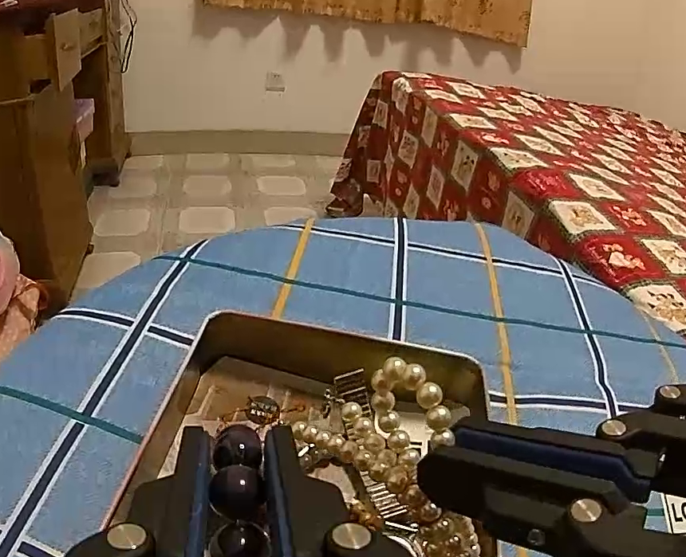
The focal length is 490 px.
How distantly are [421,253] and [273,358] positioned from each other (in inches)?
7.37

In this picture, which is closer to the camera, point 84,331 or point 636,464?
point 636,464

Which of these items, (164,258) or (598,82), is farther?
(598,82)

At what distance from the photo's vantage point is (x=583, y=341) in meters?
0.347

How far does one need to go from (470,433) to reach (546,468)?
0.027 m

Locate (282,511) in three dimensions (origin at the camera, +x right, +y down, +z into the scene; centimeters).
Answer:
(-1.0, 4.4, 8.5)

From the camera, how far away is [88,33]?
129.2cm

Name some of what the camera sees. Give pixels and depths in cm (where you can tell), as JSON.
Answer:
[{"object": "red patterned cover", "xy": [667, 213]}, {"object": "blue plaid cloth", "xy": [68, 388], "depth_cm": 23.3}, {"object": "open metal tin", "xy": [396, 339]}]

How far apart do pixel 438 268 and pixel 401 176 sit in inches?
33.02

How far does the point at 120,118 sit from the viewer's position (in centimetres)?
181.6

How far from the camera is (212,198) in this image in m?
1.809

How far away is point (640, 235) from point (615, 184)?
20.7 centimetres

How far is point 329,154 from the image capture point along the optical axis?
229.8 centimetres

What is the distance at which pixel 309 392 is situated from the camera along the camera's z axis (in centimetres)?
26.9

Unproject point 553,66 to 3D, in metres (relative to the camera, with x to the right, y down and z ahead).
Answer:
(1.138, -1.085, 2.216)

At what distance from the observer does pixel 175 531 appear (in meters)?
0.074

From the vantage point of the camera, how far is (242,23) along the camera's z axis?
1.878 meters

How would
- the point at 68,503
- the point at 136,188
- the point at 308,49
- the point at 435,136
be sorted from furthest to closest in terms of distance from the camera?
the point at 308,49
the point at 136,188
the point at 435,136
the point at 68,503
